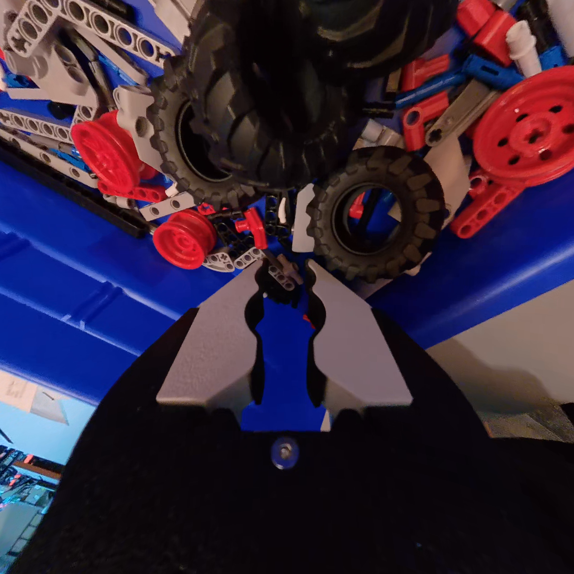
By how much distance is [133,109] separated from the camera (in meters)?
0.098

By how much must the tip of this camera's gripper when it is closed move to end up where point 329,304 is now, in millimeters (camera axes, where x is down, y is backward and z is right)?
(22, 55, 17)

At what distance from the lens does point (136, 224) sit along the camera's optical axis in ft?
0.479

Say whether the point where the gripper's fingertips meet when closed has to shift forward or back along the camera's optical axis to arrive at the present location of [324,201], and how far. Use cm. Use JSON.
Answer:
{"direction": "back", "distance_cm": 4.9}

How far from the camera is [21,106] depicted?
0.126m

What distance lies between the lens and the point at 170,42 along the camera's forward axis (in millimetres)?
100

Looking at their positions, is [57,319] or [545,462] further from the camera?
[545,462]

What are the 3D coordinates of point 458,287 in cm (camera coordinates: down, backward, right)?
(0.0, -10.3, 7.4)

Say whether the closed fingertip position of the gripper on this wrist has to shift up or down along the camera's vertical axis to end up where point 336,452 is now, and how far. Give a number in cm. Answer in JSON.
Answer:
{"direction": "down", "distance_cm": 4.9}

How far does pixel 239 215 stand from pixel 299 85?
0.228 ft

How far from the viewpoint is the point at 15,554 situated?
12.306ft

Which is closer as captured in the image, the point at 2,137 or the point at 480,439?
the point at 480,439

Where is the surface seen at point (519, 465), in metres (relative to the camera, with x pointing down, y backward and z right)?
(0.173, -0.233, 0.225)

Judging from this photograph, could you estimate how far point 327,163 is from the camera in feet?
0.261

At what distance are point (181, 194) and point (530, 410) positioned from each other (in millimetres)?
332

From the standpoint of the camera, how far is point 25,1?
91 mm

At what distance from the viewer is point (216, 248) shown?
0.161 metres

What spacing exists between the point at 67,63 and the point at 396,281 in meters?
0.182

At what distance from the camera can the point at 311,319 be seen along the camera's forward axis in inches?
4.28

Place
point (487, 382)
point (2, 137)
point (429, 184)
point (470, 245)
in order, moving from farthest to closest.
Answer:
point (487, 382), point (2, 137), point (470, 245), point (429, 184)

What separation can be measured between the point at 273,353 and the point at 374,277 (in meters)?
0.080

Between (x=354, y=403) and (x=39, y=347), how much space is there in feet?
0.424

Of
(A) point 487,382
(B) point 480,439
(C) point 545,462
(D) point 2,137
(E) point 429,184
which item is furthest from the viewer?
(C) point 545,462

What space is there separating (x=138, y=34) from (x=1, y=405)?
76.3 centimetres

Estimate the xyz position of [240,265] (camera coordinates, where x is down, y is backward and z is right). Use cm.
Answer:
(-1.5, -16.2, -3.1)

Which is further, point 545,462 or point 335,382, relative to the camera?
point 545,462

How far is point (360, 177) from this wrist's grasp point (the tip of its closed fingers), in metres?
0.071
